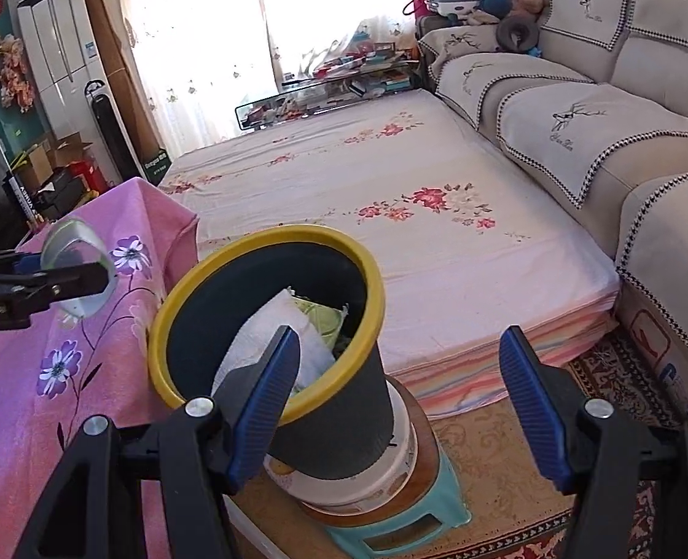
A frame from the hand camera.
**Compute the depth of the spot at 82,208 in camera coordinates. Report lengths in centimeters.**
47.5

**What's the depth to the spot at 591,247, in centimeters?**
86.5

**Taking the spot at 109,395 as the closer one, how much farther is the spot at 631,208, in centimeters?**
42.1

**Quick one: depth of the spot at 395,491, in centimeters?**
47.0

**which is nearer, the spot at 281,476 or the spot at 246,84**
spot at 281,476

